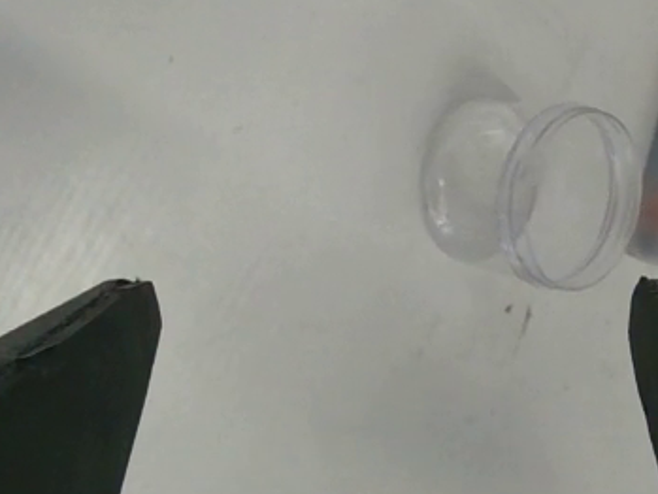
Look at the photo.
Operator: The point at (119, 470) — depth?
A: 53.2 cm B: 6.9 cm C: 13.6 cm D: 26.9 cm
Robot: C
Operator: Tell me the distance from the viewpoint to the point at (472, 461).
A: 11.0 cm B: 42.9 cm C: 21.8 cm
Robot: B
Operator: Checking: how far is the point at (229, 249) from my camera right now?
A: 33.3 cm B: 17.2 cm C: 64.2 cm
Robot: A
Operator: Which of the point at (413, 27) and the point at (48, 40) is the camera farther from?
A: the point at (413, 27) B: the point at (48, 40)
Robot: A
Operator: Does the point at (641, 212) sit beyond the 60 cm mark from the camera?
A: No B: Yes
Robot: A
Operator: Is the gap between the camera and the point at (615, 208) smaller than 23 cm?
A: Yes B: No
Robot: B
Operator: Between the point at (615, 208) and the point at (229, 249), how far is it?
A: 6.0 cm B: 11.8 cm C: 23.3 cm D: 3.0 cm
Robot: C
